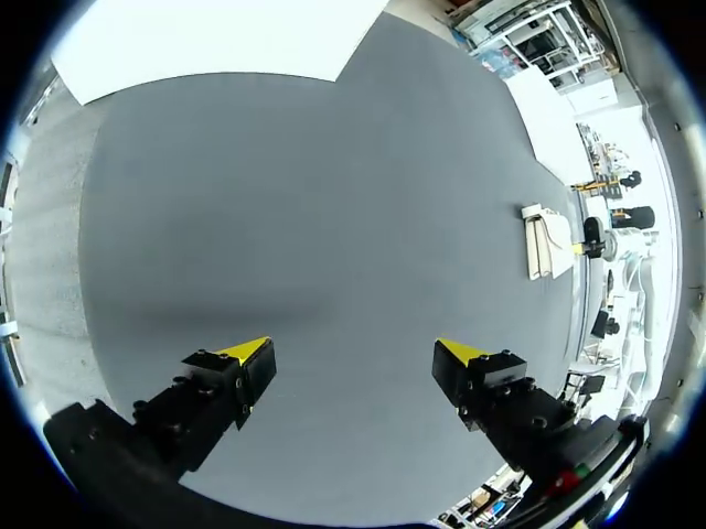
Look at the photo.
Tell me the distance from the camera to the bag at (546, 241).
A. 0.372 m B. 0.180 m
=> A
Pixel (357, 98) is how far from the camera?
A. 0.244 m B. 0.112 m C. 1.152 m D. 0.530 m
=> A
Looking at this photo, what's the depth of pixel (221, 159)?
A. 0.182 m B. 0.102 m
=> A
What depth would a depth sensor at the camera report for pixel (441, 434)?
A. 0.286 m B. 0.064 m C. 0.135 m D. 0.606 m
=> A
quick q: pixel (525, 192) under 0.7 m from the cam?
A. No B. Yes
=> B
